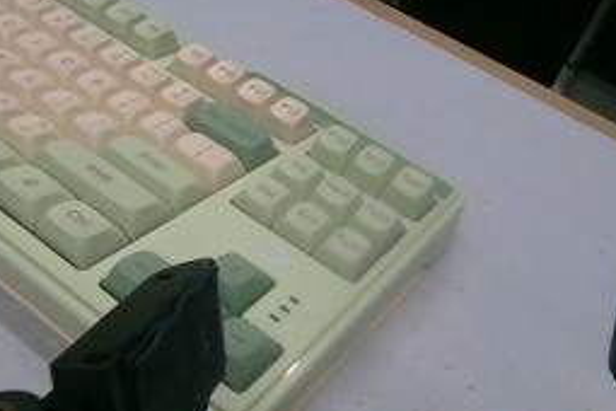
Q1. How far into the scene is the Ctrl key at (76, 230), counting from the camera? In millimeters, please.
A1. about 162 millimeters

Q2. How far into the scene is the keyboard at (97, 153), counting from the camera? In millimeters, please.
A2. about 195 millimeters

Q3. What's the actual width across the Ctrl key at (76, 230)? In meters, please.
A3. about 0.016 meters

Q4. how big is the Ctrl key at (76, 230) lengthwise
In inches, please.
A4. about 0.9 inches

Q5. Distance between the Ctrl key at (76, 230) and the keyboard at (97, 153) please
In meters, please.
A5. about 0.047 meters

